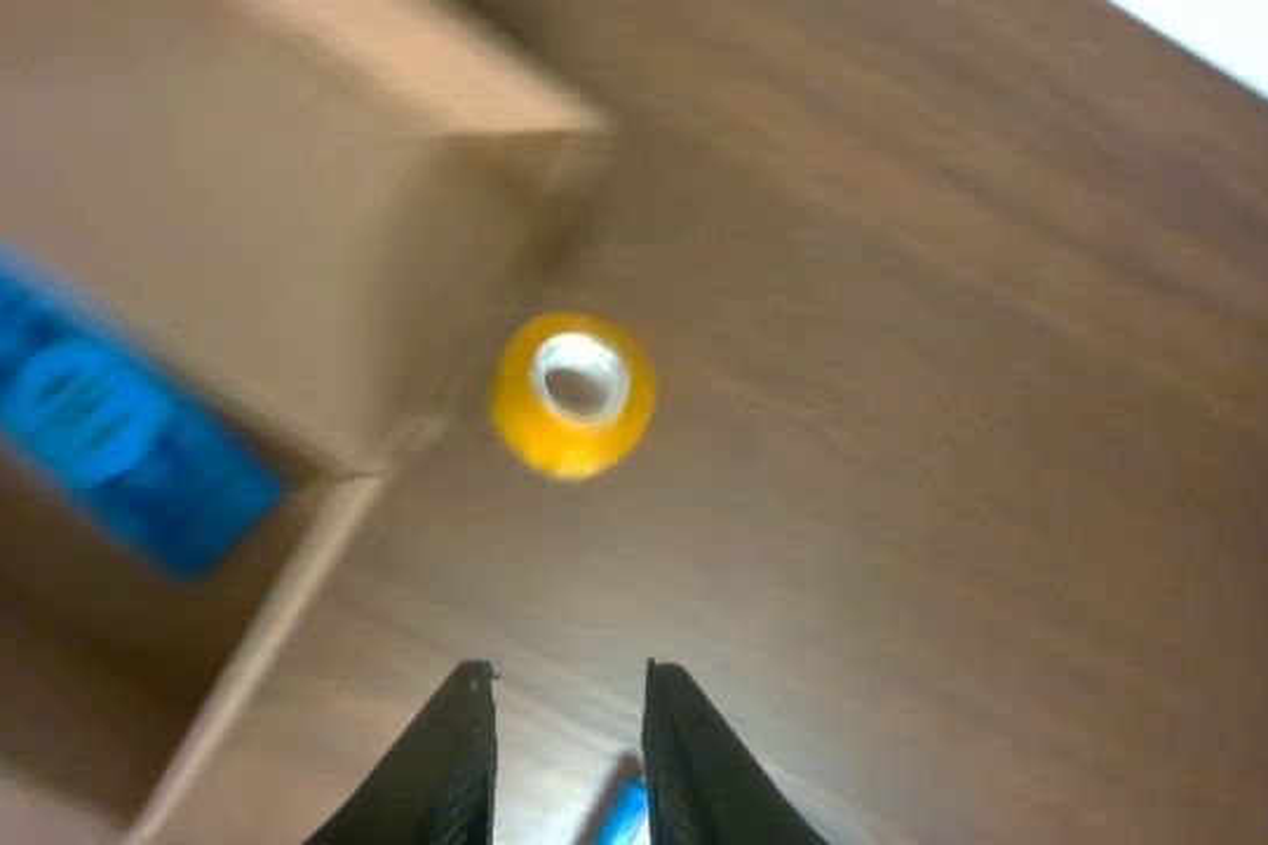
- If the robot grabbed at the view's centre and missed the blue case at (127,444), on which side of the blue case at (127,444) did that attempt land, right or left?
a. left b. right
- b
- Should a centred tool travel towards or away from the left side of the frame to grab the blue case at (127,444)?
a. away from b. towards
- b
